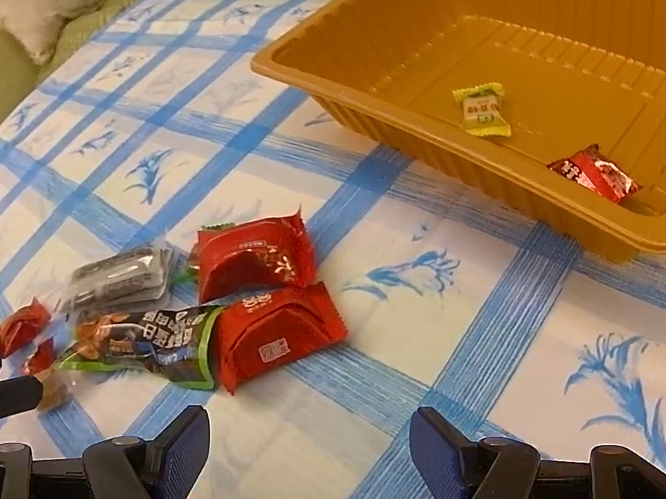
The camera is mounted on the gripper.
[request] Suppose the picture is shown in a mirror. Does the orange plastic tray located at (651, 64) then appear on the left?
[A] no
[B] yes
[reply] [B] yes
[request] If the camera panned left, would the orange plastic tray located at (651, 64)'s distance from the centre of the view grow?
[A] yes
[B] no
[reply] [A] yes
